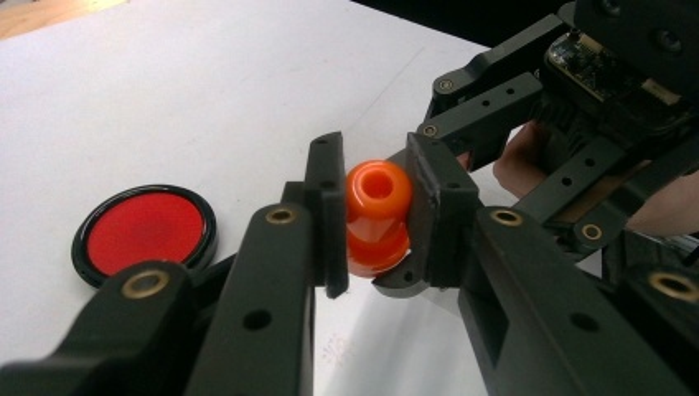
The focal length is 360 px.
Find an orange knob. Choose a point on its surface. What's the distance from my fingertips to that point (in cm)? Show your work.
Where the fingertips would meet: at (365, 182), depth ≈ 10.8 cm
Orange knob: at (379, 188), depth ≈ 10.2 cm
Forward = object depth - fingertip depth = 10.2 - 10.8 = -0.6 cm
Right of the fingertips ≈ 0.4 cm
Down from the fingertips ≈ 0.2 cm
Distance = sqrt(forward^2 + right^2 + down^2) = sqrt((-0.6)^2 + 0.4^2 + 0.2^2) = 0.7 cm
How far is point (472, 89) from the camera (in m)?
0.143
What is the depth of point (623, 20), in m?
0.111
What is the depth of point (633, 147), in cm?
11.6
